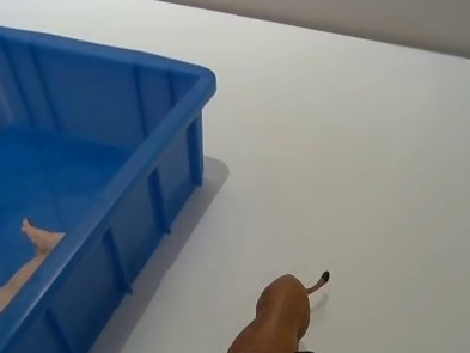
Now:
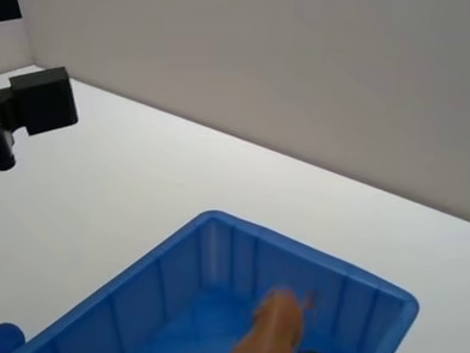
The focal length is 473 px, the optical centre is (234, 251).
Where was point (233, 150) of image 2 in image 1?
out of view
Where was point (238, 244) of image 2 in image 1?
[18, 62]
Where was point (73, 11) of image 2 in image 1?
out of view
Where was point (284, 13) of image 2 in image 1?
out of view
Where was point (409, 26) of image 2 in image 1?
out of view
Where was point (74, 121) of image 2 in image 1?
out of view
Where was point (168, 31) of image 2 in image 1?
out of view
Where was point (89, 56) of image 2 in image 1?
out of view
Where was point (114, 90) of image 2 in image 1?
out of view
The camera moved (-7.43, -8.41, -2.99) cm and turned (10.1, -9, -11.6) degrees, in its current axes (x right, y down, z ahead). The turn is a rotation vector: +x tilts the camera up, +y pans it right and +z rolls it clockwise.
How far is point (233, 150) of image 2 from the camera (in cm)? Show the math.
In image 1: out of view, so can't triangulate
Depth by eye ≈ 61.5 cm
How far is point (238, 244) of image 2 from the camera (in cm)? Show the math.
In image 1: (18, 62)
Lens distortion: small
Corrected for the turn = (18, 62) rotated by (-10.1, 9, 11.6) degrees = (141, 132)
Shift in y = 132 - 244 = -112 px
Pixels from centre = 132 - 251 = -119 px
Depth = (focal length * move down - pixels from centre * move ahead) / shift = (473 * (-8.41) - (-119) * (-2.99)) / (-112) = (-3977.93 - 355.81) / (-112) = -4333.74 / (-112) = 38.7 cm
